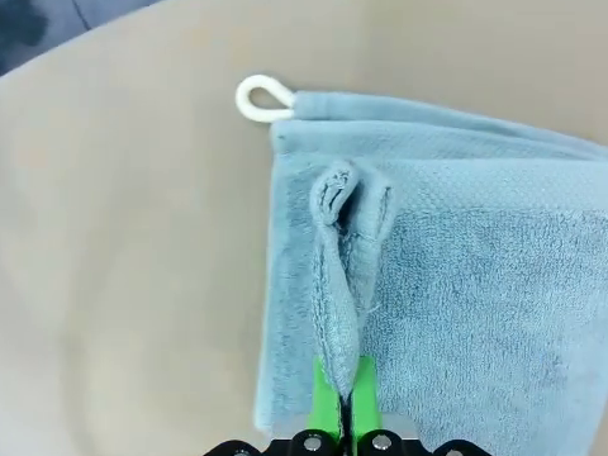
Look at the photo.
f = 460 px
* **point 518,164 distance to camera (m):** 0.163
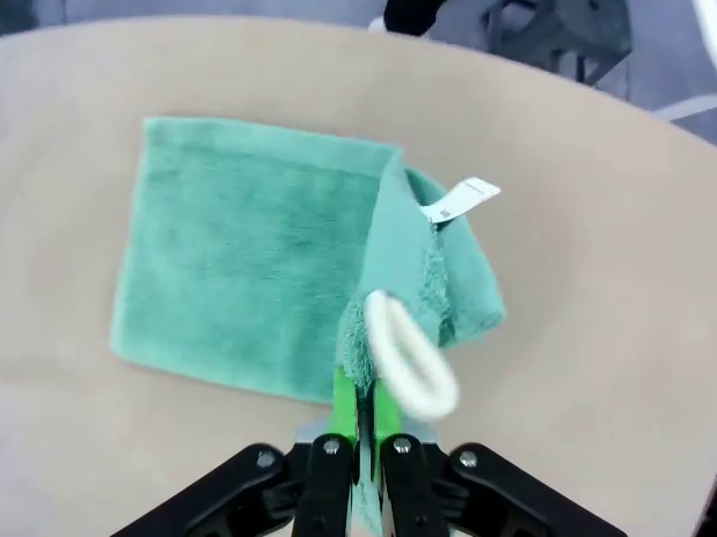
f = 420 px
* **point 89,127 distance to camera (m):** 0.255
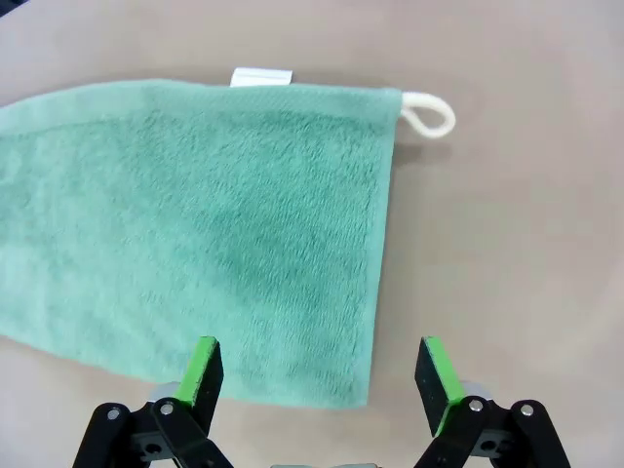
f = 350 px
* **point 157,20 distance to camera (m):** 0.163
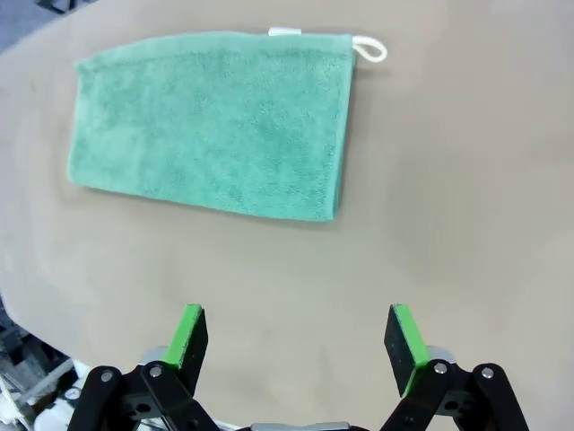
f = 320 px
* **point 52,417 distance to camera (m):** 0.473
